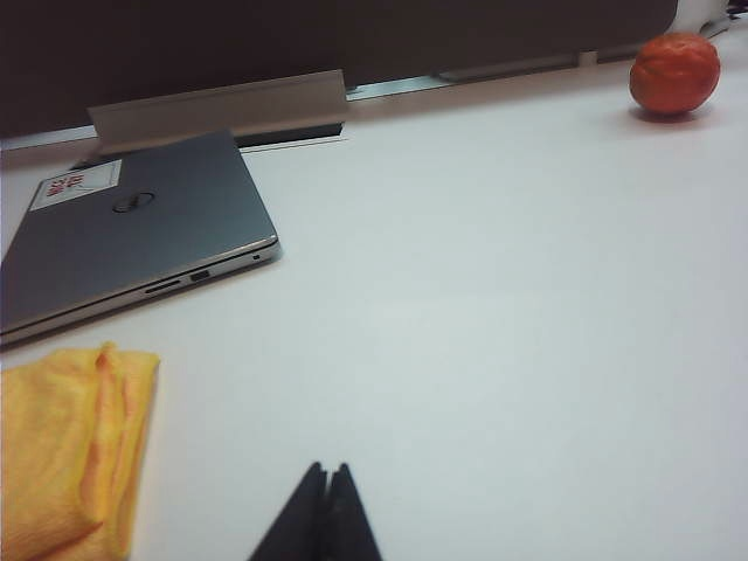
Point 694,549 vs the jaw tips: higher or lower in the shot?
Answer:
Lower.
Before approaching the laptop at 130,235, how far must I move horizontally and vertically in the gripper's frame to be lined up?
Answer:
Left: 8.5 in; down: 5.1 in.
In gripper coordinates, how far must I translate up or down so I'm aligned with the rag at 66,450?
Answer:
Down: 5.1 in.
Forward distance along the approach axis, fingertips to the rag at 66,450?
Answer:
Roughly 4.6 in.
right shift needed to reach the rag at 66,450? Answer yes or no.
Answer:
No.
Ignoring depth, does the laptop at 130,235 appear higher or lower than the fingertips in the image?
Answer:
Higher.
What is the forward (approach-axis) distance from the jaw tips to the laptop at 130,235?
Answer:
Roughly 13.7 in.
